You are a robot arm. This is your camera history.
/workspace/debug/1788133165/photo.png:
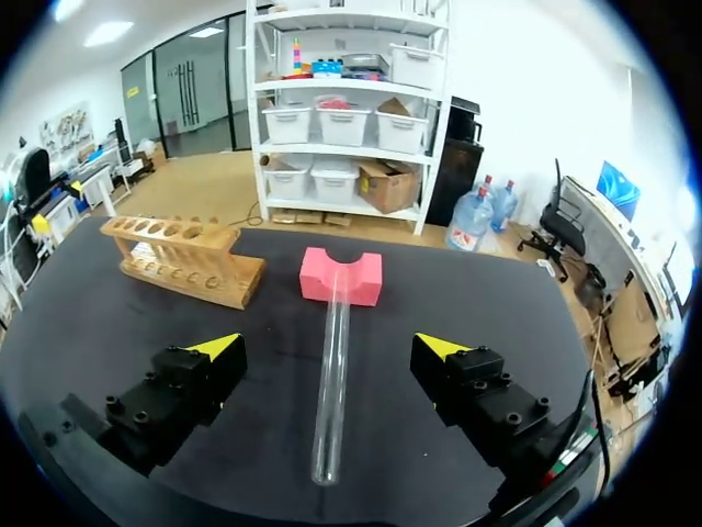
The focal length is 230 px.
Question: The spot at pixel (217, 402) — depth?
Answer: 6.8 centimetres

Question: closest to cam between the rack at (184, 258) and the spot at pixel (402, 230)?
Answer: The rack at (184, 258)

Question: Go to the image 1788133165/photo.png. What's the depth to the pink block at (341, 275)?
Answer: 24.3 centimetres

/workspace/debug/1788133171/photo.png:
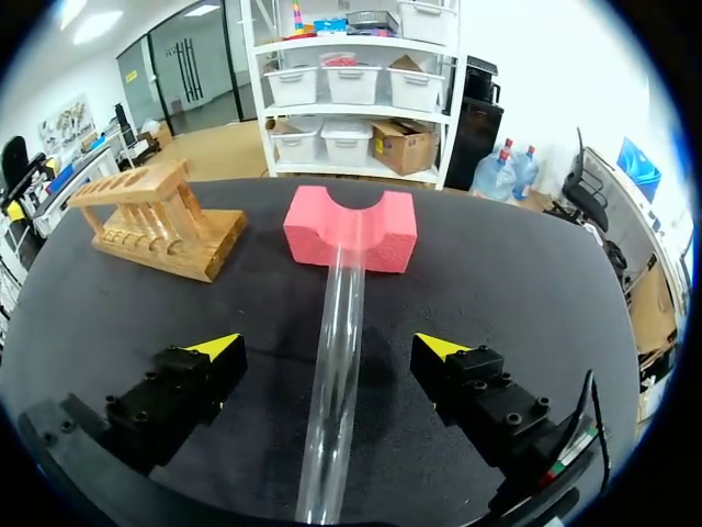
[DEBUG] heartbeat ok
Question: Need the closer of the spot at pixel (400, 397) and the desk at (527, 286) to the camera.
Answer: The spot at pixel (400, 397)

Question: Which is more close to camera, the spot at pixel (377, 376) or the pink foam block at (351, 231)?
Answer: The spot at pixel (377, 376)

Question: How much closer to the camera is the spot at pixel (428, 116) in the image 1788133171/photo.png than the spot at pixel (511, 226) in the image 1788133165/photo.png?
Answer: 74.5 centimetres

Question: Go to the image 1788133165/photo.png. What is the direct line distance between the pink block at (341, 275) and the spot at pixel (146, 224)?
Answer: 23.8 centimetres

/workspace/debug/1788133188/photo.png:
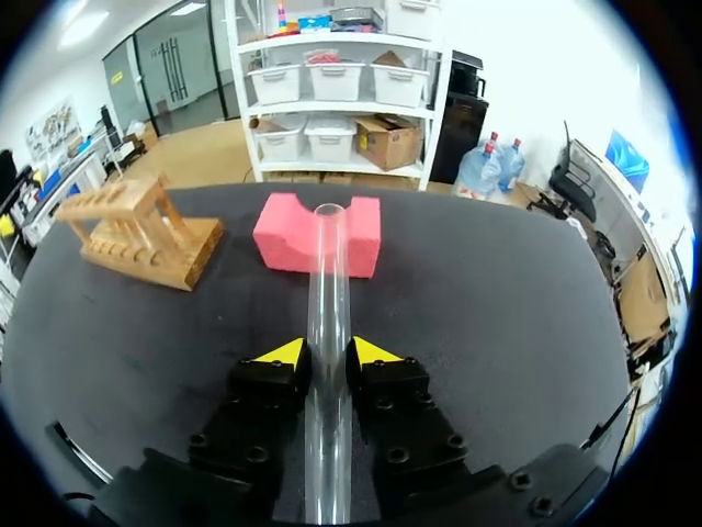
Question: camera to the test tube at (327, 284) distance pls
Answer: 12.1 centimetres

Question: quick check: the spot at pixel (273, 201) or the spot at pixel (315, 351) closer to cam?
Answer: The spot at pixel (315, 351)

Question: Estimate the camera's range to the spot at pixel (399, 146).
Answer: 123.7 centimetres

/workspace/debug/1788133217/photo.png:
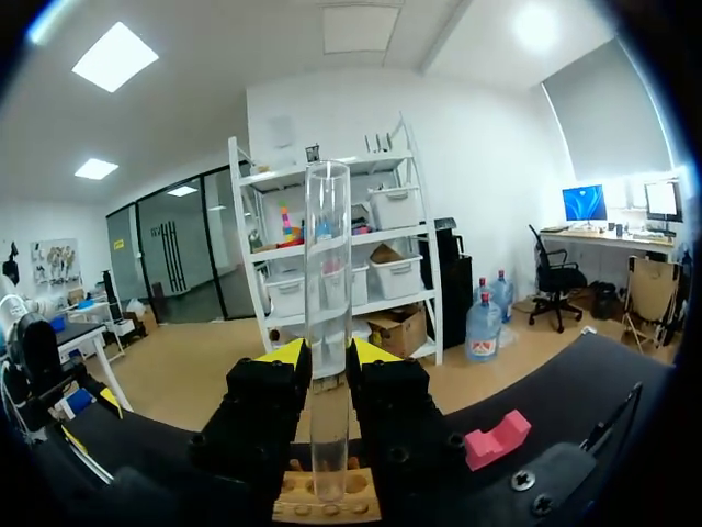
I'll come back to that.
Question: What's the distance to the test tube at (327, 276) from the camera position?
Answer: 9.4 centimetres

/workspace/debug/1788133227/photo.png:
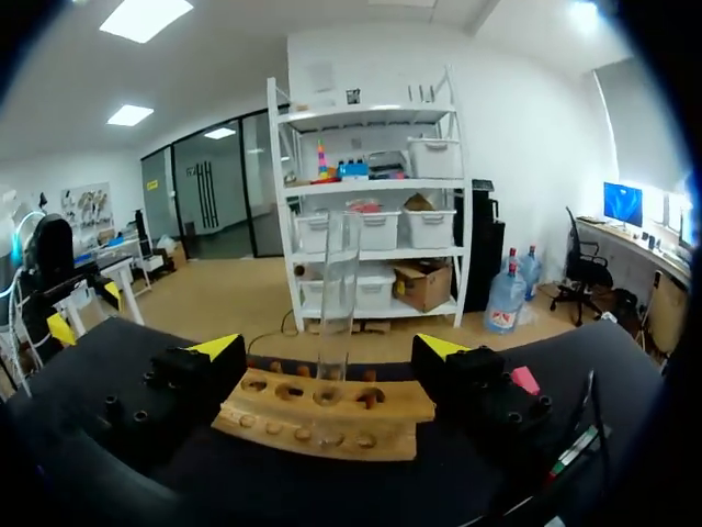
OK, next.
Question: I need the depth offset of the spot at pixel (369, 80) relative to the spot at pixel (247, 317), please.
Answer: -39.5 centimetres

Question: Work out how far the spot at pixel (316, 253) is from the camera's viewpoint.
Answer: 142.7 centimetres

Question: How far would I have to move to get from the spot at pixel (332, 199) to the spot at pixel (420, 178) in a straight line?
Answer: 76.1 centimetres

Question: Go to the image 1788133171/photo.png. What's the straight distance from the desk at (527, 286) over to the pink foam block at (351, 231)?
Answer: 15.6 centimetres

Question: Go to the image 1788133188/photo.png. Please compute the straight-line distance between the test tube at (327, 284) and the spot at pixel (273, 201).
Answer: 7.8 centimetres

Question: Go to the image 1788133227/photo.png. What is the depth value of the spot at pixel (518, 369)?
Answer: 17.1 centimetres

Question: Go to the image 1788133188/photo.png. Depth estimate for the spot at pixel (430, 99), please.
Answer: 114.9 centimetres

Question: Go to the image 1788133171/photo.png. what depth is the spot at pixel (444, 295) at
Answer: 14.5 centimetres

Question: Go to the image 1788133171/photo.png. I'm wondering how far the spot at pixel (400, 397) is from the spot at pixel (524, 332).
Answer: 10.5 centimetres

